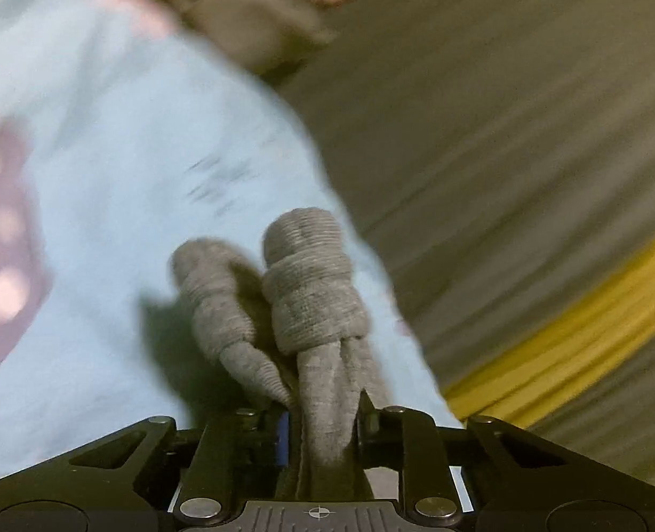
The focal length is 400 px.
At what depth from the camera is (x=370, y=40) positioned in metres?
1.361

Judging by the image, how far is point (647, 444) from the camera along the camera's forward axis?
3.002 ft

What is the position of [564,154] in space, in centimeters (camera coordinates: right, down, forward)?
(74.7, -36.7, 106.9)

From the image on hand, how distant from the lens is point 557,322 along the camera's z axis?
3.529ft

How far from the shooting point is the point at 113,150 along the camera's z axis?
0.682ft

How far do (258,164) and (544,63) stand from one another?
4.152ft

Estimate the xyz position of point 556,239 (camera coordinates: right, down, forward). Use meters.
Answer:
(0.701, -0.093, 1.083)

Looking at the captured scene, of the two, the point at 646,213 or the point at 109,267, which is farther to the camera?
the point at 646,213

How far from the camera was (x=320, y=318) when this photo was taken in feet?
0.438

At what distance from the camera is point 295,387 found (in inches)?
5.07

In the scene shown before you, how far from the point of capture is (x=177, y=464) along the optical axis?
0.263ft

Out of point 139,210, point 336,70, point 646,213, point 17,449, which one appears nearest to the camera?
point 17,449

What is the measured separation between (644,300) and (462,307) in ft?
2.016

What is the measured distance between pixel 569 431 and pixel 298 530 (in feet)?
4.446

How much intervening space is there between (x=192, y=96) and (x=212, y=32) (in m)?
0.961

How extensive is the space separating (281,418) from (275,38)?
1.292 m

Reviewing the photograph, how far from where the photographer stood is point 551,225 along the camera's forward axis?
42.86 inches

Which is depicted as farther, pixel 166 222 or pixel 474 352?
pixel 474 352

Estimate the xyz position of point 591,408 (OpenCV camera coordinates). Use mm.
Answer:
(856, 439, 1019)

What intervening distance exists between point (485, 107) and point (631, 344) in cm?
89.0

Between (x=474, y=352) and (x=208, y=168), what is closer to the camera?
(x=208, y=168)

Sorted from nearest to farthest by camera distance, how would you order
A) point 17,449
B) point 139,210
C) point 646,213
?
1. point 17,449
2. point 139,210
3. point 646,213

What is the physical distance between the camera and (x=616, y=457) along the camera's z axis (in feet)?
3.144
